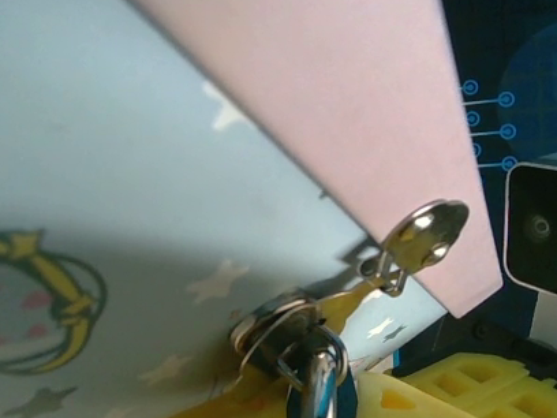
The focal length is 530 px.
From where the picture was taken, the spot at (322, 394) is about 6.7 centimetres away.
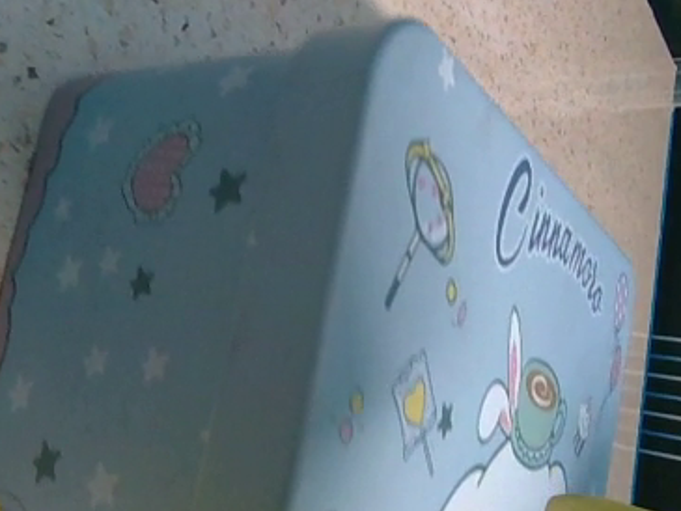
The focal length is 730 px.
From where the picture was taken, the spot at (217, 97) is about 11.2 centimetres away.
